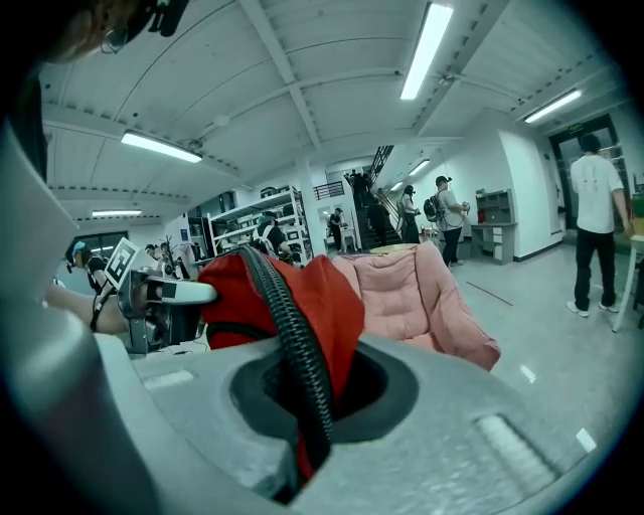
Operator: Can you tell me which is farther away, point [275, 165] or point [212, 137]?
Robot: point [275, 165]
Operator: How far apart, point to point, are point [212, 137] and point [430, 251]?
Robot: 3.2 metres
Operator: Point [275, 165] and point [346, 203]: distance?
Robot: 2.7 metres
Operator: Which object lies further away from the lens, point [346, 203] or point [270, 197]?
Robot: point [346, 203]
